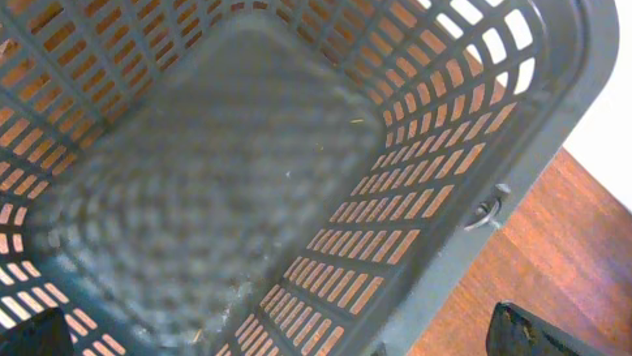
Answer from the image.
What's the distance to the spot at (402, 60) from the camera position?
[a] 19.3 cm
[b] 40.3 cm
b
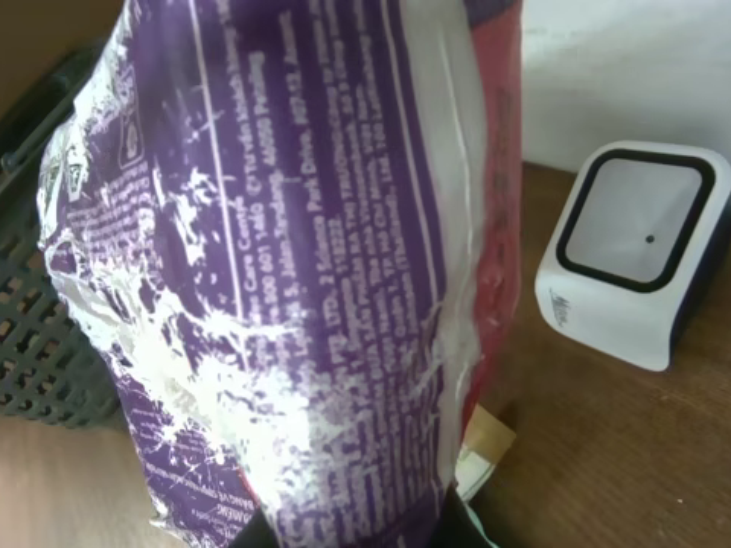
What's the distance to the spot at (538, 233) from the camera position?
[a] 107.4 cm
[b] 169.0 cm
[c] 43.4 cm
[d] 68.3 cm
c
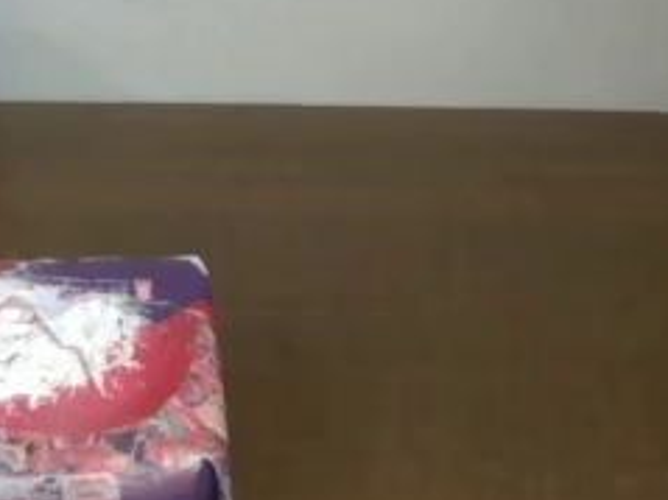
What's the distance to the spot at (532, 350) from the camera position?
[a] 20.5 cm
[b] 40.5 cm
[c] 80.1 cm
b
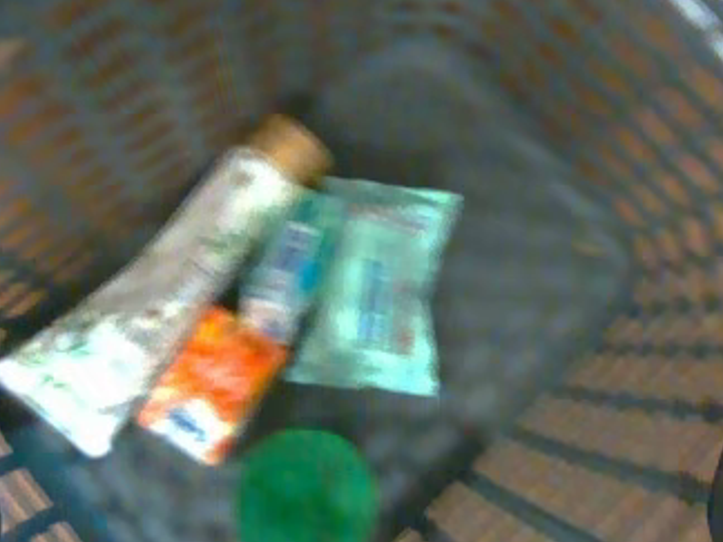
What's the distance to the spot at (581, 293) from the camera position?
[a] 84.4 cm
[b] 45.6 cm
b
